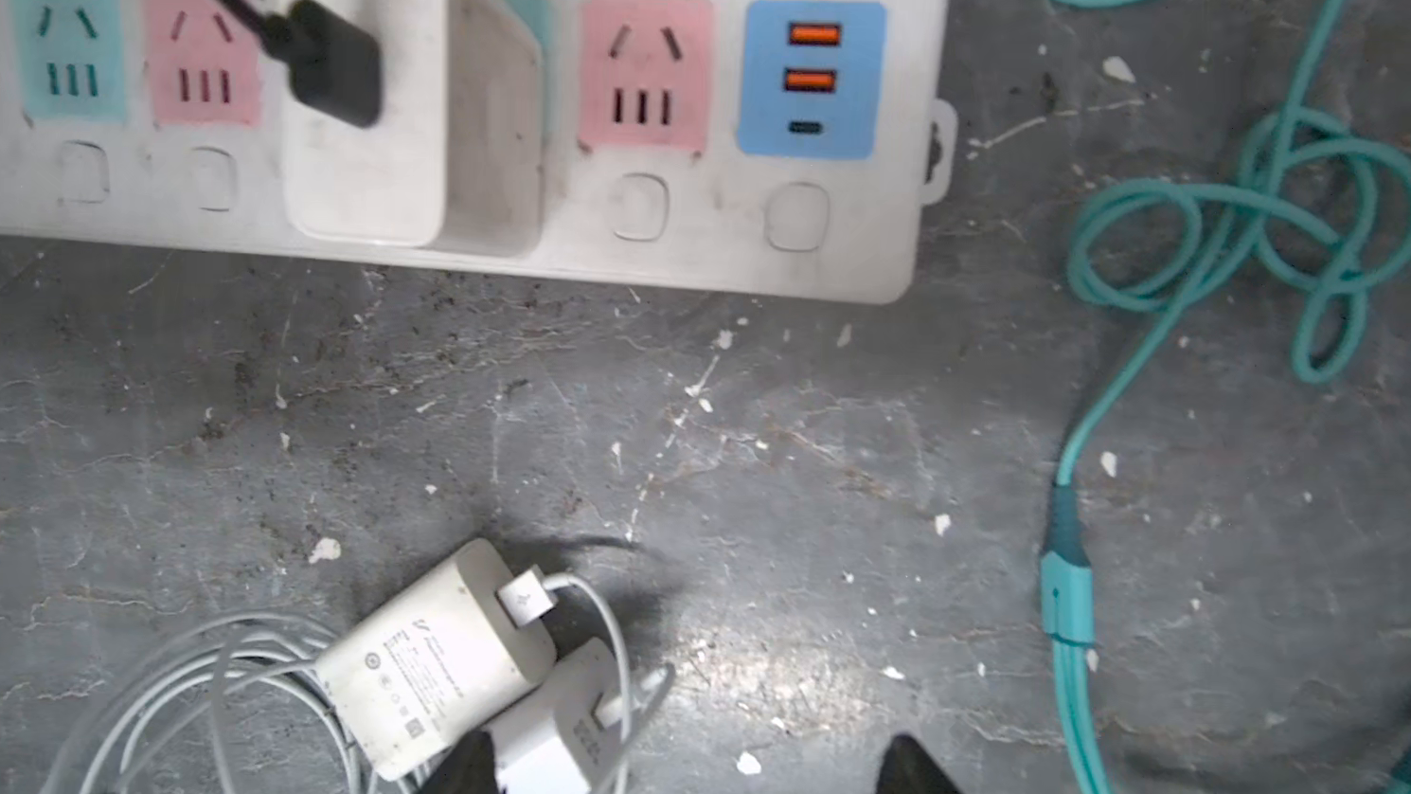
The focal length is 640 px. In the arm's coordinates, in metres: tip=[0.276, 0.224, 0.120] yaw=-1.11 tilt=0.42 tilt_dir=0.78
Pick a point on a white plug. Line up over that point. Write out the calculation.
White plug: pixel (361, 153)
Spot straight below the gripper: (731, 541)
Gap right in the image ≈ -0.063 m
Gap up in the image ≈ 0.091 m
Image right, in the arm's axes = (cos(yaw), sin(yaw)) = (cos(-1.11), sin(-1.11)) = (0.445, -0.896)
Image up, in the arm's axes = (-sin(yaw), cos(yaw)) = (0.896, 0.445)
Move = gap right · image right + gap up · image up = -0.063 · (0.445, -0.896) + 0.091 · (0.896, 0.445) = (0.054, 0.097) m
Goal = tip + move = (0.276, 0.224) + (0.054, 0.097) = (0.330, 0.321) m
Distance to move = √(0.054² + 0.097²) = 0.111 m
Lined up to begin with (within 0.02 m)? 0.111 ≥ 0.02, so no
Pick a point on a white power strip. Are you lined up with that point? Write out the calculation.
White power strip: pixel (844, 261)
Spot straight below the gripper: (731, 541)
Gap right in the image ≈ 0.030 m
Gap up in the image ≈ 0.079 m
Image right, in the arm's axes = (cos(yaw), sin(yaw)) = (cos(-1.11), sin(-1.11)) = (0.445, -0.896)
Image up, in the arm's axes = (-sin(yaw), cos(yaw)) = (0.896, 0.445)
Move = gap right · image right + gap up · image up = 0.030 · (0.445, -0.896) + 0.079 · (0.896, 0.445) = (0.084, 0.008) m
Goal = tip + move = (0.276, 0.224) + (0.084, 0.008) = (0.360, 0.232) m
Distance to move = √(0.084² + 0.008²) = 0.084 m
Lined up (within 0.02 m)? 0.084 ≥ 0.02, so no
